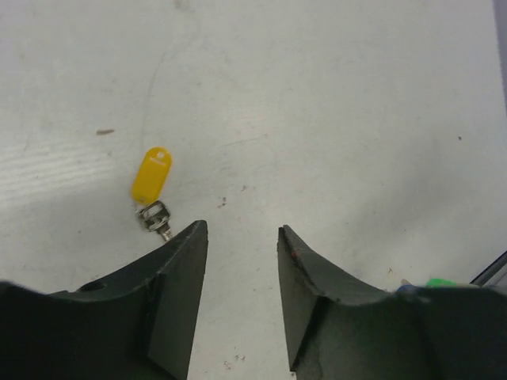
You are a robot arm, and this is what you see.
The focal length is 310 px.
Q: Would the yellow tag near <154, 169> make it through a 0.4 in-wide passage?
A: No
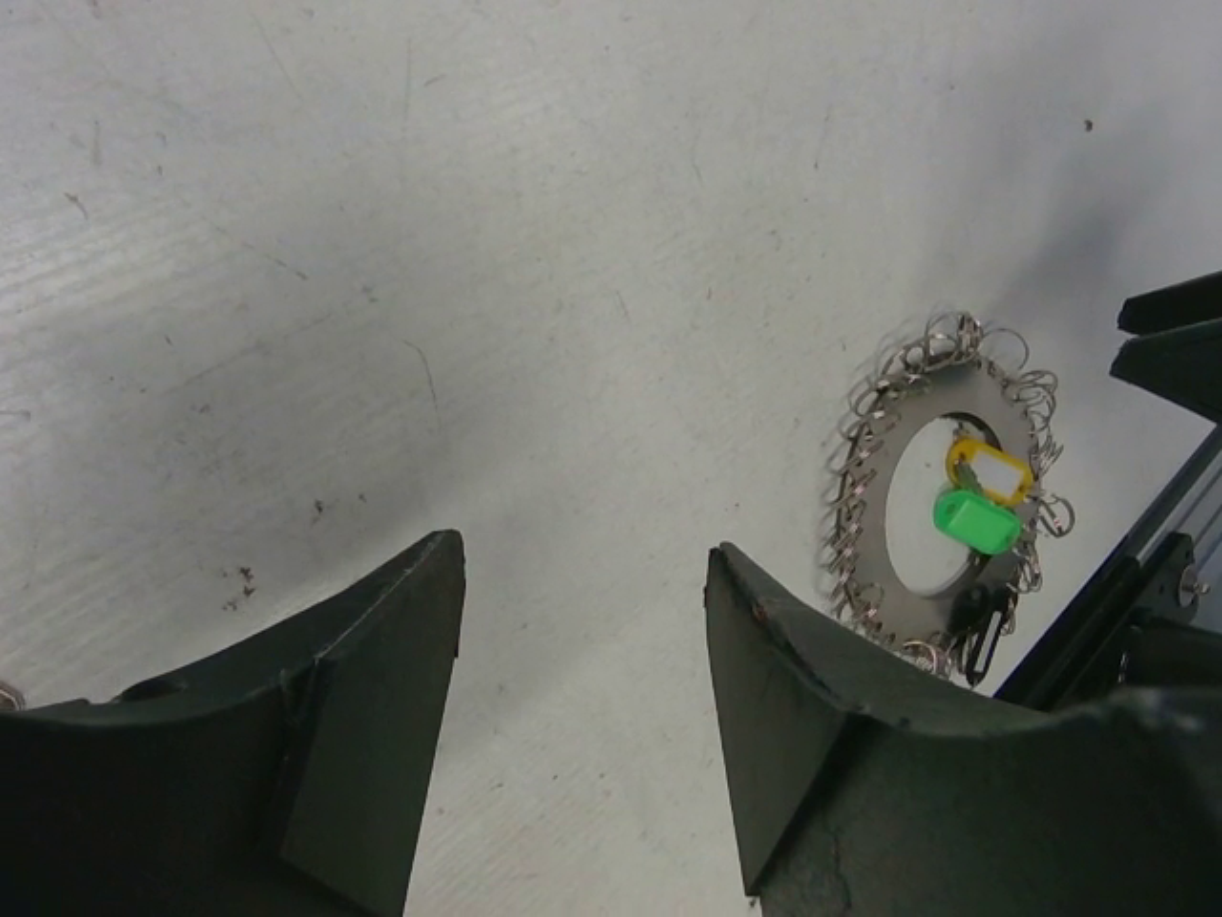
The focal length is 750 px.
Q: Would the green tag near <969, 516> make it through a 2 in-wide passage?
A: Yes
